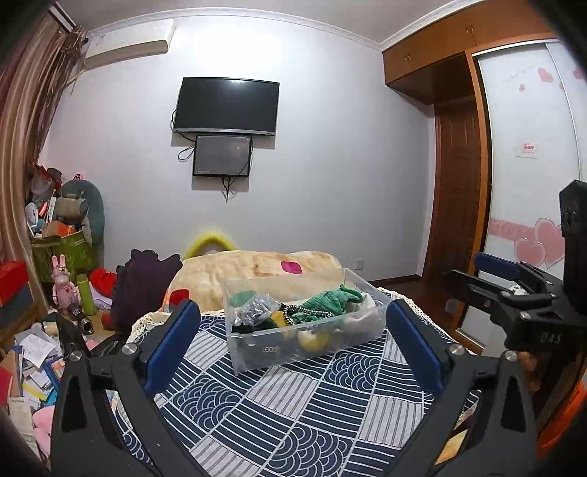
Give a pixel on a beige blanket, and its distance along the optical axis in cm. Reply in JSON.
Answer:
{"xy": [257, 268], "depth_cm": 85.3}

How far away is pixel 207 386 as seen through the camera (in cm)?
23.8

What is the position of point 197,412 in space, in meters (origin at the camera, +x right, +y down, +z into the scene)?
(-0.117, 0.213, 0.194)

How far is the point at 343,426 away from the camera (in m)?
0.186

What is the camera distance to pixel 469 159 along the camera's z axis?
5.155 feet

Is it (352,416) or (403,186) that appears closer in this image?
(352,416)

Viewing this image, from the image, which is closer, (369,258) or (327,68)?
(327,68)

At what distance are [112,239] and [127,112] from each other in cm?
97.5

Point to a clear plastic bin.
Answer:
(253, 349)

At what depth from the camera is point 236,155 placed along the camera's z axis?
1.439m

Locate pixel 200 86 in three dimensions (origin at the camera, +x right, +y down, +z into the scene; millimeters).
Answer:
(-660, -1072, 1237)

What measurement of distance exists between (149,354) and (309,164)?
1741mm

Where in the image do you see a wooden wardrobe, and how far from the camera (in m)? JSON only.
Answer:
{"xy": [459, 184], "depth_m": 1.733}

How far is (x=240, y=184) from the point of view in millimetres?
1563

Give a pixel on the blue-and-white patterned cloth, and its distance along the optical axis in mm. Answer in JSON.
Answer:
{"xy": [286, 404], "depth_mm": 223}

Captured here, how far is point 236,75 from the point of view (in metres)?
1.346

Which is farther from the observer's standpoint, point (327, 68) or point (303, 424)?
point (327, 68)

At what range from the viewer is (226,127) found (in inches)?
54.16

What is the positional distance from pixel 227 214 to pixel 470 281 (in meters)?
1.601

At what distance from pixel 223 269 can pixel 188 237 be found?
0.891 meters

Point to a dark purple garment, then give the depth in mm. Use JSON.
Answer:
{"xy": [143, 290], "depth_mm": 631}

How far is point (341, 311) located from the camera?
32.0 cm
